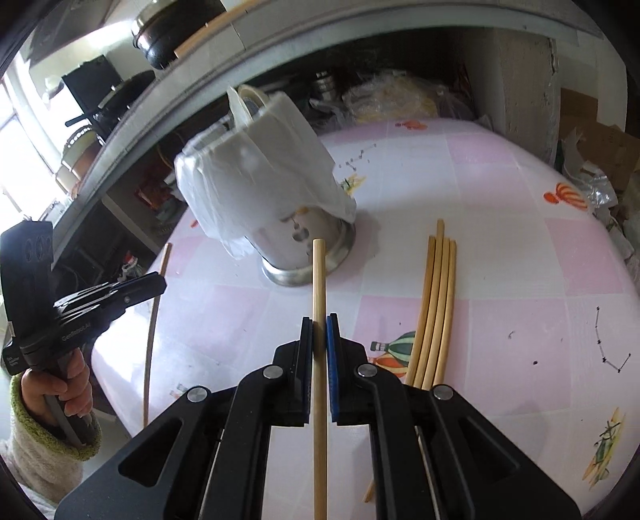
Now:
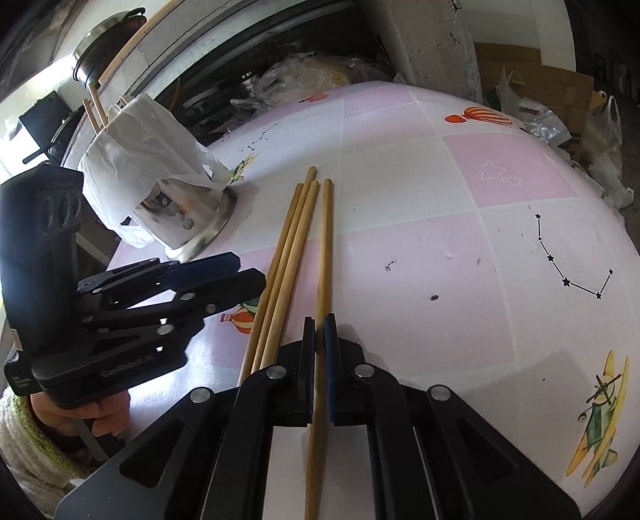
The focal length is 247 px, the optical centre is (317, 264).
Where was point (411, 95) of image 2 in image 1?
[510, 155]
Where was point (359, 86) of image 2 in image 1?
[454, 123]
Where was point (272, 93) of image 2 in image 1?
[361, 105]
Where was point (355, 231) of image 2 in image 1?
[486, 299]
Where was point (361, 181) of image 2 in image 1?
[486, 249]
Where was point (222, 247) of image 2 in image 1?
[345, 283]
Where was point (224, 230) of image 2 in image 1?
[345, 264]
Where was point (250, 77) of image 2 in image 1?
[325, 77]
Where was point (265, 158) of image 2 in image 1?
[375, 186]
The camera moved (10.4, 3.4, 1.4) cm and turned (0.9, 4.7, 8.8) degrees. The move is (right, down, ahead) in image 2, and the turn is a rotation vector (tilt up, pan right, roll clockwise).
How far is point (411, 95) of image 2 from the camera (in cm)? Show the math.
In image 1: (510, 155)
Lens distortion: too large to triangulate
Estimated depth ~ 25.7 cm
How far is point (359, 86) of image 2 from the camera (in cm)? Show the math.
In image 1: (454, 123)
Lens distortion: too large to triangulate
Estimated depth ~ 34.4 cm
